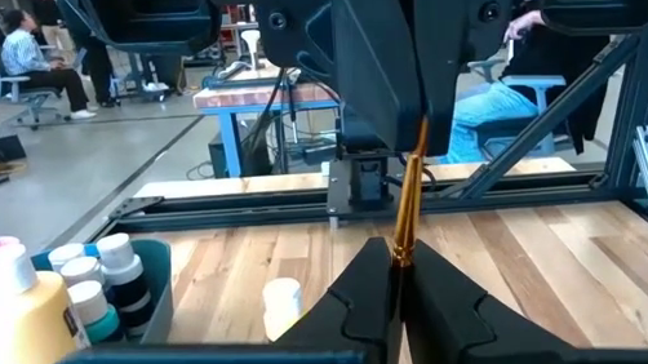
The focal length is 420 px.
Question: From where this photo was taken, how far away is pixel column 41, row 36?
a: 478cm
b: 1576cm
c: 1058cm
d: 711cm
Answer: a

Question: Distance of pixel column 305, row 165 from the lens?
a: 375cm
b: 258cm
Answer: b

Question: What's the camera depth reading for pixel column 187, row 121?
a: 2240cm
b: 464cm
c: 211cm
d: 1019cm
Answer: b

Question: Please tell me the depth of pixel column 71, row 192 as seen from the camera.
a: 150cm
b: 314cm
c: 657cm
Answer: b

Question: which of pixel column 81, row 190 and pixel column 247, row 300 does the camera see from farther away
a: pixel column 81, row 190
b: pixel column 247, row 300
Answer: a

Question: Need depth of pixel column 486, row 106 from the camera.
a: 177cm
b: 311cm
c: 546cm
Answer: a

